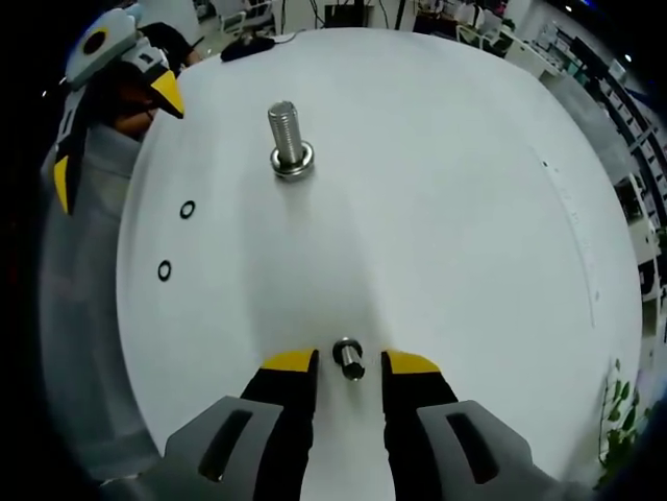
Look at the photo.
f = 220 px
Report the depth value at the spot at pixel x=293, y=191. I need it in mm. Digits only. 172
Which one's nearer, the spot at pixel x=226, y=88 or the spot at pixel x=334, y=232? spot at pixel x=334, y=232
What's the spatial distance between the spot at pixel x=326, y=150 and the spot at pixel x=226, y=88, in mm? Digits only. 223
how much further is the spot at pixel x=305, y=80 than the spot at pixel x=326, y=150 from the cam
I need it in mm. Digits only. 37
